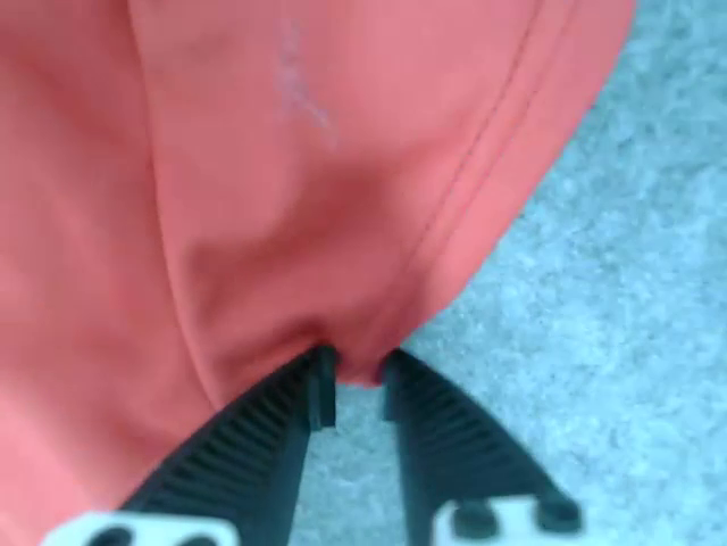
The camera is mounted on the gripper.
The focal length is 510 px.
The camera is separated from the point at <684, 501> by 14 cm.
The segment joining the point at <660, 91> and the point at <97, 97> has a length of 12 cm.
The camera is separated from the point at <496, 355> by 13 cm.
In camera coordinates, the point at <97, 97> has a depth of 11 cm.
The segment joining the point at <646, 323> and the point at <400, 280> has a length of 6 cm.
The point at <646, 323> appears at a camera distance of 12 cm.
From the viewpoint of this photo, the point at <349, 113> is 11 cm away.
